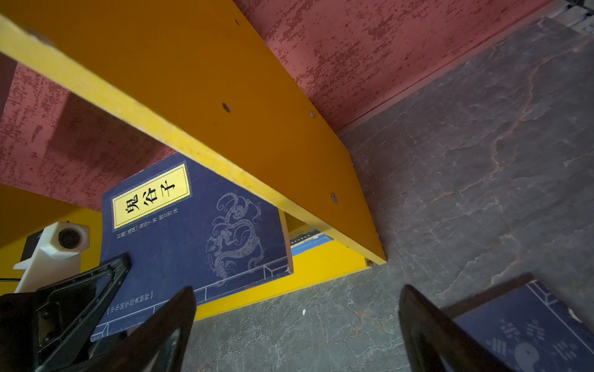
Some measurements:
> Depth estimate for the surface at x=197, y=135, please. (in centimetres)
~9.4 centimetres.
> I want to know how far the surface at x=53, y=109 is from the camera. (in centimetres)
~36.8 centimetres.
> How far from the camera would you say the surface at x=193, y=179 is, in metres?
~0.197 metres.
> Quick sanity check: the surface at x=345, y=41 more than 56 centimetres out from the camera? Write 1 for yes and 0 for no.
0
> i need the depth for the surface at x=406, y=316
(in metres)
~0.085 metres.
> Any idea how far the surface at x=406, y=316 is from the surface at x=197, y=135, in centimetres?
~11.5 centimetres.
